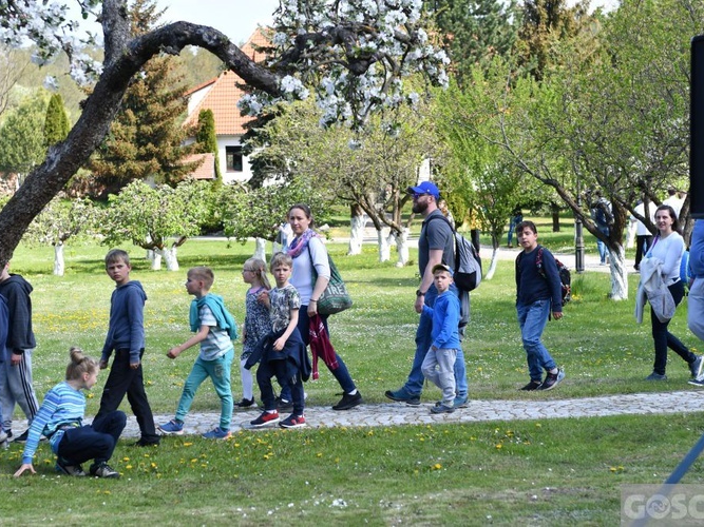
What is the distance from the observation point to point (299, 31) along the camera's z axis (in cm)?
894

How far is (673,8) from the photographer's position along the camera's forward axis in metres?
19.3

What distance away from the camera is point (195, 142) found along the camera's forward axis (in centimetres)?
6824

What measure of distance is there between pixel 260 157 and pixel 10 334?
3837 centimetres

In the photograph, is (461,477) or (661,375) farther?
(661,375)

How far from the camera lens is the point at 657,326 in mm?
11788

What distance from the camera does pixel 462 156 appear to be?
2920 centimetres

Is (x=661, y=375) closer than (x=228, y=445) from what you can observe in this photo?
No

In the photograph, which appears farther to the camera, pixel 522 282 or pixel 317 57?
pixel 522 282

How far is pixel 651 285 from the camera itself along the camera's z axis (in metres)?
11.8

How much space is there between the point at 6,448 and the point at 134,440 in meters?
1.04

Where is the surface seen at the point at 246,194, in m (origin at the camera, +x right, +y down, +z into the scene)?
(-3.67, -2.40, 38.74)

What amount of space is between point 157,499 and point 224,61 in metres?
3.20

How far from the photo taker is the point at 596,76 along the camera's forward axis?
836 inches

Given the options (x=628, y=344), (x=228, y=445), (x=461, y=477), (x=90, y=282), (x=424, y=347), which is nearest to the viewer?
(x=461, y=477)

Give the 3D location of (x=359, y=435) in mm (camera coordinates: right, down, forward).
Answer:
(61, 1419, 9156)

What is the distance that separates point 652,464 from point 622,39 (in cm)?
1471

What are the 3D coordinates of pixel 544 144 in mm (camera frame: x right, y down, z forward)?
(3819, -2361, 22121)

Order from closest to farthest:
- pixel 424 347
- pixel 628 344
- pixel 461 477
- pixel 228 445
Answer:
1. pixel 461 477
2. pixel 228 445
3. pixel 424 347
4. pixel 628 344

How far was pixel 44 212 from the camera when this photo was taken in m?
36.0

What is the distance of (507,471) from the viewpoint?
778cm

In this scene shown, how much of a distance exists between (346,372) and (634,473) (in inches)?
149

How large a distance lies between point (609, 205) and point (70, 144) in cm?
1835
